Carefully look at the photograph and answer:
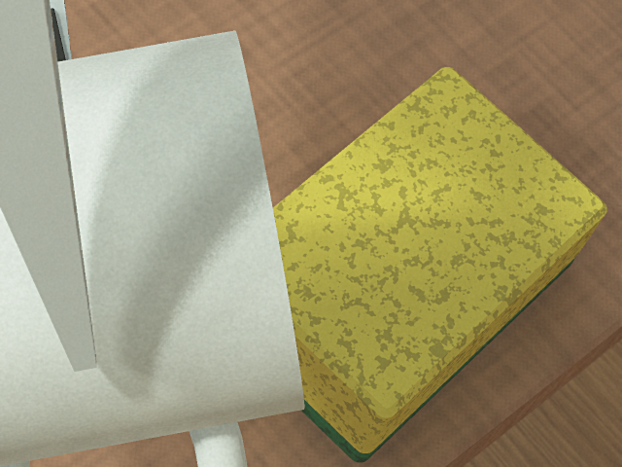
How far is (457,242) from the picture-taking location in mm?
520

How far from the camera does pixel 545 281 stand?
54.4 cm

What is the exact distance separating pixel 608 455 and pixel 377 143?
2.738 ft

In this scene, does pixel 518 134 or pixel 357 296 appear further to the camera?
pixel 518 134

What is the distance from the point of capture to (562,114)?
1.949ft

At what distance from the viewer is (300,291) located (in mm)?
503

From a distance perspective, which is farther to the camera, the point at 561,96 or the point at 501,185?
the point at 561,96

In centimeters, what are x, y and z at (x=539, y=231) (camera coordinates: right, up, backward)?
(6.6, 0.1, -52.8)

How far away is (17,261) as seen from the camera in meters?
0.332

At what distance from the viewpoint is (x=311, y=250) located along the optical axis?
1.673ft

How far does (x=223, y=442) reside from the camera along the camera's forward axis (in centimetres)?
36.9

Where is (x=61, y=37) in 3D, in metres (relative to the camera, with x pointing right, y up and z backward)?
(-0.053, 0.042, -0.388)

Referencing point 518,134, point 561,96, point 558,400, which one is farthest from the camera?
point 558,400

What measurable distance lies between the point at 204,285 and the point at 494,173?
21.4 centimetres

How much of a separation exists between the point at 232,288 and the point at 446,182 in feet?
0.667

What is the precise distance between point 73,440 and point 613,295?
0.831 feet

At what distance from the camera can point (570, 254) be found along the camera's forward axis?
0.541 meters

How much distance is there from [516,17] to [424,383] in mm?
163

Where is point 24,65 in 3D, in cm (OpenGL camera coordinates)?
(-4.2, 2.5, -27.1)

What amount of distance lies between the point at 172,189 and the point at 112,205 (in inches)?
0.45

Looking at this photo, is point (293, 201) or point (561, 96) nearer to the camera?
point (293, 201)

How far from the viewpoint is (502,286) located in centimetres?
51.6

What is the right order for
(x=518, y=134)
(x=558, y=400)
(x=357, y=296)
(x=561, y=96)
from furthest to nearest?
1. (x=558, y=400)
2. (x=561, y=96)
3. (x=518, y=134)
4. (x=357, y=296)
